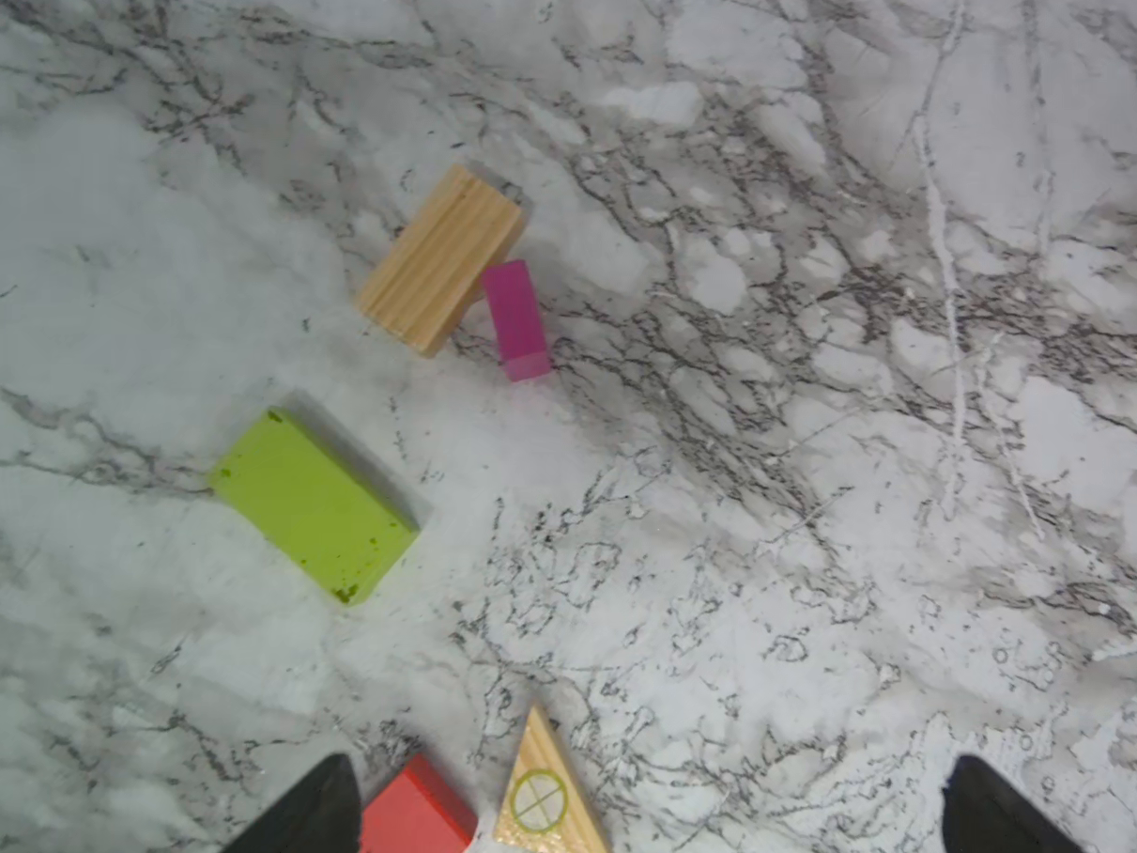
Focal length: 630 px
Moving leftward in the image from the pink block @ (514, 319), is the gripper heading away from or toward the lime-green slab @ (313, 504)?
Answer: toward
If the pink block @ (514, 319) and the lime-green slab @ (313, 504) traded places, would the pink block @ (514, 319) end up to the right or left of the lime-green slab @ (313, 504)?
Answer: left
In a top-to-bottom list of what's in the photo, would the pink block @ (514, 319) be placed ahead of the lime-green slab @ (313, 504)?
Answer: yes
